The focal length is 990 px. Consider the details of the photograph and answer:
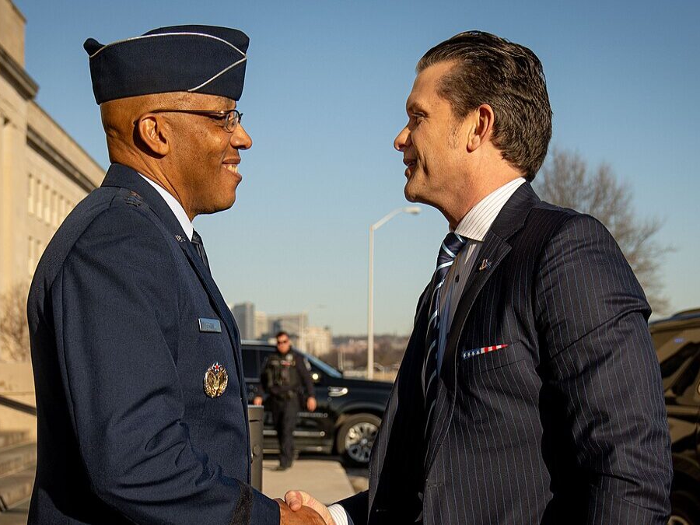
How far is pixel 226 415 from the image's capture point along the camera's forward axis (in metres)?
2.37

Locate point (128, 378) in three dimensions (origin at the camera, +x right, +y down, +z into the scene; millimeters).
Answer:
(-458, 240, 2045)

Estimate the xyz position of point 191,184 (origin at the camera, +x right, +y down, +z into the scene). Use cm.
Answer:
(-42, -21, 263)

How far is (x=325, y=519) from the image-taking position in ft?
8.66

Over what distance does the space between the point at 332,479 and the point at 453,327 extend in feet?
33.0

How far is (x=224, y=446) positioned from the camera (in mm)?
2353

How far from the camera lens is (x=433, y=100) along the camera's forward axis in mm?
2719

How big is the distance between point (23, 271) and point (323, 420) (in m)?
25.6

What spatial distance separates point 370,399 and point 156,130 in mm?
13085

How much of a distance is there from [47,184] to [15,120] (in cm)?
967

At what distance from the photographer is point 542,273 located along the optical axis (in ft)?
7.43

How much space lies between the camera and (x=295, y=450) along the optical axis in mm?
15543

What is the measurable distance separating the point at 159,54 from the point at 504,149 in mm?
932

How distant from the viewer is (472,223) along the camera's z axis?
2.69 m

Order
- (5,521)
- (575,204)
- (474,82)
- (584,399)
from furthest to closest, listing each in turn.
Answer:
(575,204) → (5,521) → (474,82) → (584,399)

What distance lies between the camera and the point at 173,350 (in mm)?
2244

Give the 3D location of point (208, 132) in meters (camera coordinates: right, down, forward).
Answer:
(-0.37, -0.34, 2.62)

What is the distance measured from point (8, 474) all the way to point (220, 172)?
9455 mm

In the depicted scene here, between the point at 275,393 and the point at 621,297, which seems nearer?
the point at 621,297

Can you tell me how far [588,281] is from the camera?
7.15 ft

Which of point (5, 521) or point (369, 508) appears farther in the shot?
point (5, 521)

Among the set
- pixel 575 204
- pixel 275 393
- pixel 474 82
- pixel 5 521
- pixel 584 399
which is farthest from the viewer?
pixel 575 204

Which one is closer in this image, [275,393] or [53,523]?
[53,523]
